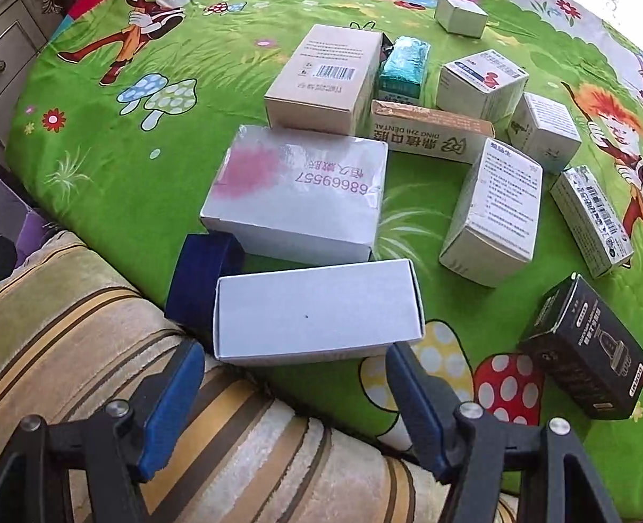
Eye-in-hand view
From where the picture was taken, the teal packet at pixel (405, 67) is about 20.4 cm away.
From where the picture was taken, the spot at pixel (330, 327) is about 12.5 cm away.
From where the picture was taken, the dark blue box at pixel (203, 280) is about 15.2 cm away.
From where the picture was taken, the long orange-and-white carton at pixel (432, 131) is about 18.1 cm away.
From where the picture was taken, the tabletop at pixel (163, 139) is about 22.1 cm away.
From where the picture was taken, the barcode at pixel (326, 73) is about 16.8 cm away.
